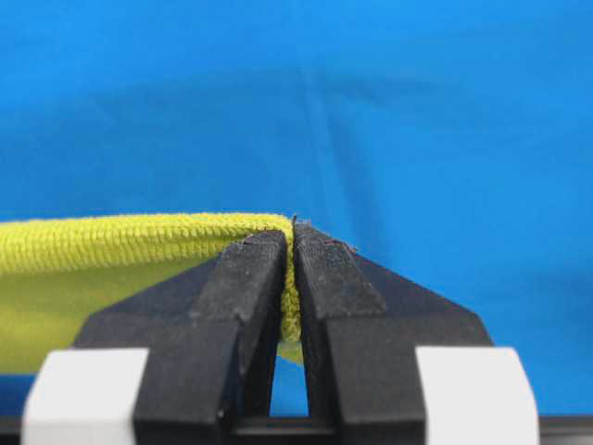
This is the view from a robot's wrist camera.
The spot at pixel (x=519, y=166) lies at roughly 33.7 cm from the camera.
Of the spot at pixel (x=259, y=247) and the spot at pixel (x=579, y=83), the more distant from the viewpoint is the spot at pixel (x=579, y=83).
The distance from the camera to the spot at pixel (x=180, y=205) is 34.5 cm.
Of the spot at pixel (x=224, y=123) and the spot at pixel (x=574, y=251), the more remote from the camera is the spot at pixel (x=224, y=123).
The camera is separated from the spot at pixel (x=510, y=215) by 32.4 cm.
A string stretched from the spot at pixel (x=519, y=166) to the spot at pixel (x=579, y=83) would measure 7.2 cm.
